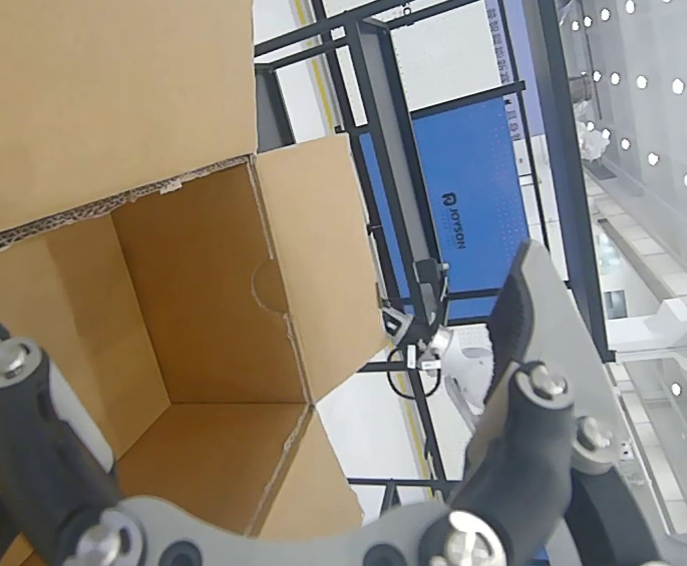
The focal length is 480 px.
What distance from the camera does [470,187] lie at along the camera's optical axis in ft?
10.121

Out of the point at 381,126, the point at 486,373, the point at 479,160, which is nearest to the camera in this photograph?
the point at 486,373

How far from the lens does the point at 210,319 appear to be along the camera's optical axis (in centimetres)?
42.9

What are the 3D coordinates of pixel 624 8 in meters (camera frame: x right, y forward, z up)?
(3.115, 5.210, 3.012)

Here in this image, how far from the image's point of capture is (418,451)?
3.669m

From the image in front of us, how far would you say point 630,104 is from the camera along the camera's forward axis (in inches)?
220.97

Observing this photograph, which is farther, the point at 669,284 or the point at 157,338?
the point at 669,284

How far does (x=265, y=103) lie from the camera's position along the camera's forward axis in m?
1.259

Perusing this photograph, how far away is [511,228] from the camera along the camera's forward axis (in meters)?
3.131

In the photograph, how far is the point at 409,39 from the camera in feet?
9.221

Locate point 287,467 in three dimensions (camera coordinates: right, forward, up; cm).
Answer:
(-4.2, 36.8, -13.6)

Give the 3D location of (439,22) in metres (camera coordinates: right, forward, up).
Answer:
(0.575, 2.727, 1.525)

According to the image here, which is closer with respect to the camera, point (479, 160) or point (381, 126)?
point (381, 126)

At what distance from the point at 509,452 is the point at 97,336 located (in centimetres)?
38.5

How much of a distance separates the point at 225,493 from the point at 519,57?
2.985 m

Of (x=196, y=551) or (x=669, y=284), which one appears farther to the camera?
(x=669, y=284)

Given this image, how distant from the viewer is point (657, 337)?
5381mm

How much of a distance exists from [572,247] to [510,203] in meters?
2.100

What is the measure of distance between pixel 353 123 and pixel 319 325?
2.841 metres

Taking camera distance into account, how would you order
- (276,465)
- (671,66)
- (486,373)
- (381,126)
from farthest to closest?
(671,66), (381,126), (486,373), (276,465)

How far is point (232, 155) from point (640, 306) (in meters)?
6.535

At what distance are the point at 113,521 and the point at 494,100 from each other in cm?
312.5

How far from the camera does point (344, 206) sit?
0.452 m
